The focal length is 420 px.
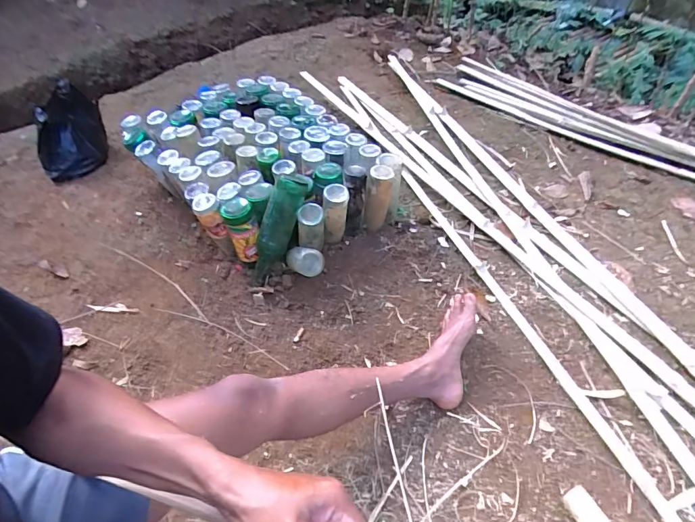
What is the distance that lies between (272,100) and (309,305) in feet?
2.26

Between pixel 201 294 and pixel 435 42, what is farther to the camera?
pixel 435 42

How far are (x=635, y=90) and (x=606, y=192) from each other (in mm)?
1370

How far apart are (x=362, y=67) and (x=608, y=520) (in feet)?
6.47

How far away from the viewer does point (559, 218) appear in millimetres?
1203

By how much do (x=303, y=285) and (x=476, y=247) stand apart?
0.49 meters

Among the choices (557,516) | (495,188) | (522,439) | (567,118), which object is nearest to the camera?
(557,516)

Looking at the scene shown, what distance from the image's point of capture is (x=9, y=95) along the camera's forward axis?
2018 millimetres

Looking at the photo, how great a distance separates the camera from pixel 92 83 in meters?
2.22

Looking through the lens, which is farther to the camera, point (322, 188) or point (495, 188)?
point (495, 188)

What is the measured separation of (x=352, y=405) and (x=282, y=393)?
0.14 metres

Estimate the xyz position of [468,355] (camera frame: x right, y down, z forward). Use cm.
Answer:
(26.2, 20.5, 90.9)

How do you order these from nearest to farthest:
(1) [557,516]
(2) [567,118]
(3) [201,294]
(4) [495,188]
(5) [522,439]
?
(1) [557,516]
(5) [522,439]
(3) [201,294]
(4) [495,188]
(2) [567,118]

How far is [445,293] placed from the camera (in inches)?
40.43

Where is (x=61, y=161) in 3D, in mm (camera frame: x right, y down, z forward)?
(-967, -338, 1417)

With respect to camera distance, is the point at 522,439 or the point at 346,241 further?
the point at 346,241

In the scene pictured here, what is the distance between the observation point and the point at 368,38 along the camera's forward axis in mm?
2273

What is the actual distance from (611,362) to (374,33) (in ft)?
6.64

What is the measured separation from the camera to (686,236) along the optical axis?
114.3 centimetres

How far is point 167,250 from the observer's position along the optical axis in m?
1.16

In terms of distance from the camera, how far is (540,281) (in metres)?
1.04

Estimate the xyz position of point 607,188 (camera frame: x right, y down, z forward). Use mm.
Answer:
(804, -225, 1294)

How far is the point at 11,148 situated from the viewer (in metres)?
1.58
